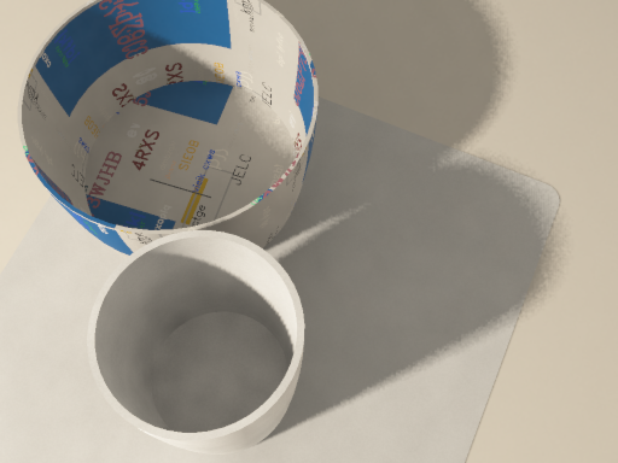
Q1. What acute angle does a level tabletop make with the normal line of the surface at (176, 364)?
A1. approx. 90 degrees

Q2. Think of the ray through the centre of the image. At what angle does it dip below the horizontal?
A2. approx. 67 degrees

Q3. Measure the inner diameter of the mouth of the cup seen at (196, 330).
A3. approx. 7 cm

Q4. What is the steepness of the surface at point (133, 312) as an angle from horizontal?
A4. approx. 86 degrees

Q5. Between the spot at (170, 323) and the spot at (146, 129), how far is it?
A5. approx. 11 cm

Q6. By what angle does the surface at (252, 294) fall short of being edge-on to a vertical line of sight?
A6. approx. 5 degrees

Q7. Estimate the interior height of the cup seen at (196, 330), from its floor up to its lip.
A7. approx. 8 cm

